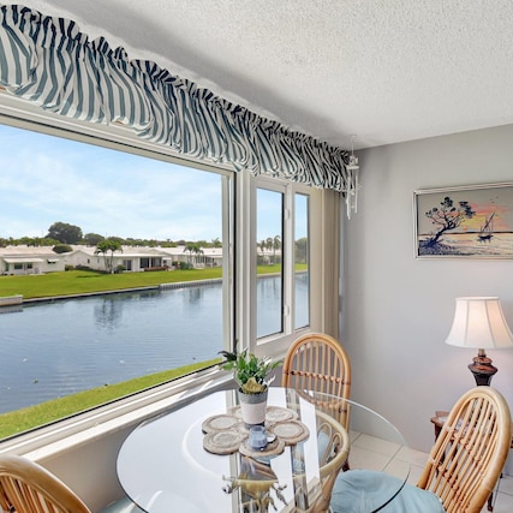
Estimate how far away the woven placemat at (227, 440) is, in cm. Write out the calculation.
Edges: (202, 441), (246, 436)
Actual span ≈ 18.1 cm
Apparent span = √((246 - 202)² + (441 - 436)²) = 44 px
Focal length ≈ 380 px
Distance from the camera = focal length × actual span / apparent span = 380 × 18.1 / 44 = 156.3 cm
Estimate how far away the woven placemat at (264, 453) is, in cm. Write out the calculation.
Edges: (238, 449), (285, 448)
Actual span ≈ 18.2 cm
Apparent span = √((285 - 238)² + (449 - 448)²) = 47 px
Distance from the camera = focal length × actual span / apparent span = 380 × 18.2 / 47 = 147.1 cm
